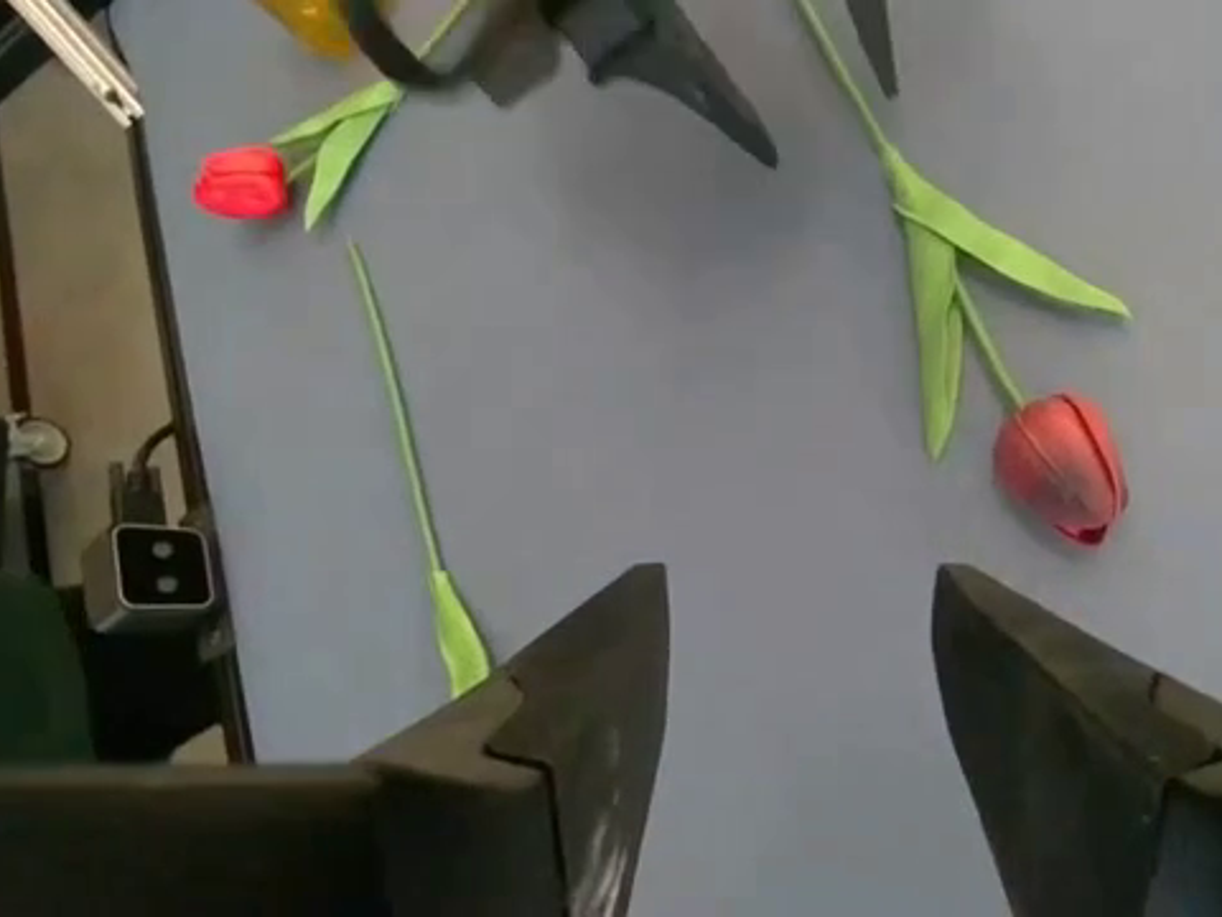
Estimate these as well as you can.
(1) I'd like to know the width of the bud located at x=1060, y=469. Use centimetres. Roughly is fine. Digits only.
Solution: 4
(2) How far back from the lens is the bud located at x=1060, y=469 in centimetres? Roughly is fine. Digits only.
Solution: 26
